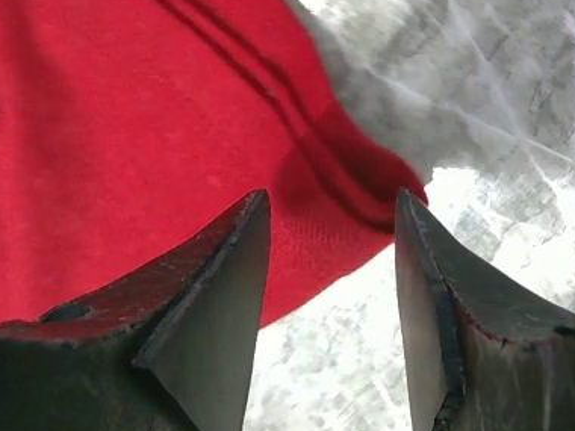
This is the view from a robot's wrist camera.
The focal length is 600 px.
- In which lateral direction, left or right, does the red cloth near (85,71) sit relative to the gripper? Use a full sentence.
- From the hand's current position, the red cloth is to the left.
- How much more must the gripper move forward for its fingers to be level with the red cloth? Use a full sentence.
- To be level with the red cloth, the gripper must still advance 1.6 in.
